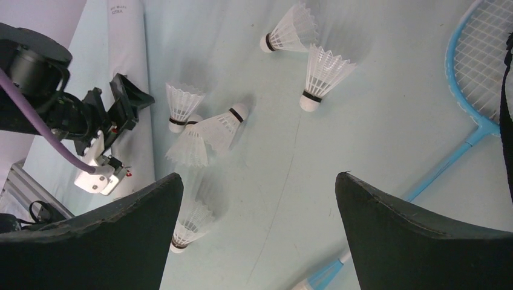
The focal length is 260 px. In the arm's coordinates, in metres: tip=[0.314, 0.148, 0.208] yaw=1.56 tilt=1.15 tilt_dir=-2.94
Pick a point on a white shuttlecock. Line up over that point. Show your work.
White shuttlecock: at (328, 69)
Going straight down, the gripper lands at: (330, 189)
Offset right in the picture ≈ 0.017 m
Offset up in the picture ≈ 0.137 m
Picture right, in the arm's axes = (cos(yaw), sin(yaw)) = (cos(1.56), sin(1.56)) = (0.011, 1.000)
Picture up, in the arm's axes = (-sin(yaw), cos(yaw)) = (-1.000, 0.011)
Move = offset right * picture right + offset up * picture up = 0.017 * (0.011, 1.000) + 0.137 * (-1.000, 0.011) = (-0.137, 0.019) m
New position = tip + move = (0.314, 0.148) + (-0.137, 0.019) = (0.177, 0.167) m
Length of the move = sqrt((-0.137)^2 + 0.019^2) = 0.138 m
Lined up to begin with (within 0.02 m)? 0.138 >= 0.02, so no
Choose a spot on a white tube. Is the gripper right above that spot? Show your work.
White tube: at (132, 146)
Going straight down, the gripper lands at: (330, 189)
Offset right in the picture ≈ -0.308 m
Offset up in the picture ≈ 0.078 m
Picture right, in the arm's axes = (cos(yaw), sin(yaw)) = (cos(1.56), sin(1.56)) = (0.011, 1.000)
Picture up, in the arm's axes = (-sin(yaw), cos(yaw)) = (-1.000, 0.011)
Move = offset right * picture right + offset up * picture up = -0.308 * (0.011, 1.000) + 0.078 * (-1.000, 0.011) = (-0.081, -0.307) m
New position = tip + move = (0.314, 0.148) + (-0.081, -0.307) = (0.233, -0.159) m
Length of the move = sqrt((-0.081)^2 + (-0.307)^2) = 0.318 m
Lined up (within 0.02 m)? 0.318 >= 0.02, so no
